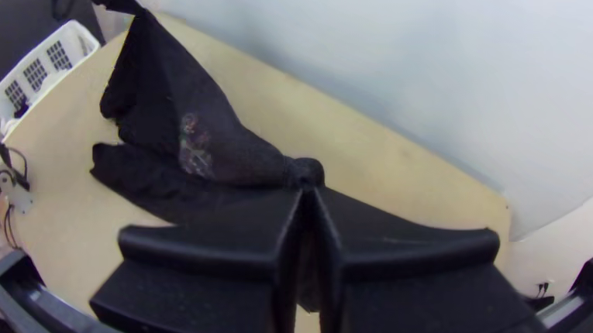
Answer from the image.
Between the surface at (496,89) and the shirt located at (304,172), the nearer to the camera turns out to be the shirt located at (304,172).
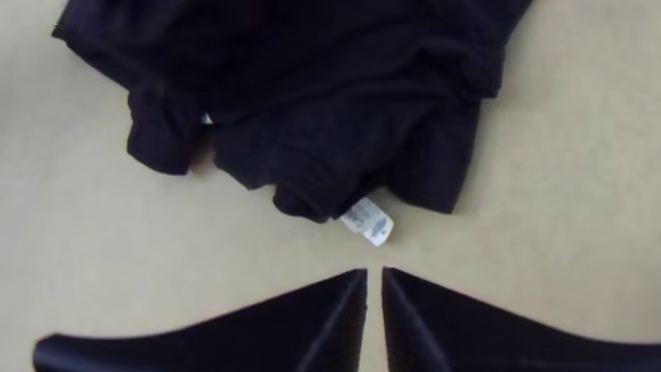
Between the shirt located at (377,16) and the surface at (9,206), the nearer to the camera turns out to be the shirt located at (377,16).
